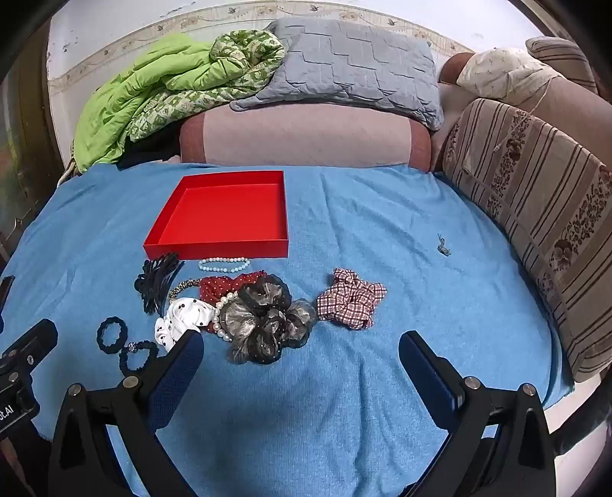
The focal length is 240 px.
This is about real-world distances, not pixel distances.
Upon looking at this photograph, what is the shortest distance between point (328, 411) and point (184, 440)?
0.504ft

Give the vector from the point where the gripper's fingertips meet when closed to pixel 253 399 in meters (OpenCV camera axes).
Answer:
(-0.050, 0.102, 0.079)

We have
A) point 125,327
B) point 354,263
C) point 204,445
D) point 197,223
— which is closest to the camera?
point 204,445

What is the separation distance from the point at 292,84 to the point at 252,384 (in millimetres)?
669

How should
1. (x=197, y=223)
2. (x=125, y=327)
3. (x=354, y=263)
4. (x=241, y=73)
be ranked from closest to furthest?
(x=125, y=327)
(x=354, y=263)
(x=197, y=223)
(x=241, y=73)

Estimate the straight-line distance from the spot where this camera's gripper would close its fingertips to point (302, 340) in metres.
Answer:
0.120

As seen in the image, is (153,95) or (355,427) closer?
(355,427)

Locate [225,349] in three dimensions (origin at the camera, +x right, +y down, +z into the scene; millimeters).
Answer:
(-88, 97, 247)

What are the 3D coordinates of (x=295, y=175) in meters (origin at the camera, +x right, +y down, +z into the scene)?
(-0.017, -0.223, 0.560)

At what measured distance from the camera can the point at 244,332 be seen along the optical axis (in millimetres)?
228

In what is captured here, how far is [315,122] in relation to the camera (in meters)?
0.573

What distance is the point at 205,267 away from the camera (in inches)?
12.96

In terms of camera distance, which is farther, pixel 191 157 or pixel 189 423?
pixel 191 157

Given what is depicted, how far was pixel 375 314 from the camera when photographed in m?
0.294

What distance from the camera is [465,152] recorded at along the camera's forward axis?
0.502m

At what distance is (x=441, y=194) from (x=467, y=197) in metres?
0.098

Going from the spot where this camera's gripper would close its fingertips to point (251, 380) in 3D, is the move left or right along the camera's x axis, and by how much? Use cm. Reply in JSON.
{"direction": "left", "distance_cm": 5.5}

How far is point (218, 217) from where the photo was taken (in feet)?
1.366

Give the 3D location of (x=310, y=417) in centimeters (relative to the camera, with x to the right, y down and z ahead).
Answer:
(0.8, 15.3, 19.9)

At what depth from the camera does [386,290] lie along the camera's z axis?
0.961 ft

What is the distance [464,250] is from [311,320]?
358mm

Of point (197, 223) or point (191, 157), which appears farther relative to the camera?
point (191, 157)

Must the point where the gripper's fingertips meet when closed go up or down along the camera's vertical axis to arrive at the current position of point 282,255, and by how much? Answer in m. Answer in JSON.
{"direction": "up", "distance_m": 0.049}

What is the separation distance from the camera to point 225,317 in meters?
0.245

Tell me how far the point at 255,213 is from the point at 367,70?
1.834 ft

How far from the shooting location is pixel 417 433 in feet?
0.592

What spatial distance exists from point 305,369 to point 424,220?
0.400 meters
